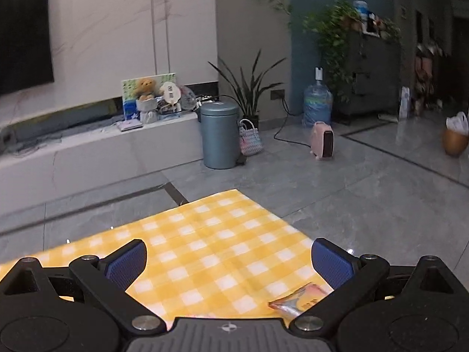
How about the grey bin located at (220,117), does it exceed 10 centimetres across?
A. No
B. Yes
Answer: B
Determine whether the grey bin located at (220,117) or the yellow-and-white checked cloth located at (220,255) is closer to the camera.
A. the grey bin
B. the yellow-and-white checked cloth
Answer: B
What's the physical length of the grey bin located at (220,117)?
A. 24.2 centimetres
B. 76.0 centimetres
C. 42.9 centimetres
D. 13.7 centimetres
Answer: C
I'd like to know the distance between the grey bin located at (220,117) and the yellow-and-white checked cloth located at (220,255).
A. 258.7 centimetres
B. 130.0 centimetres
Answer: B
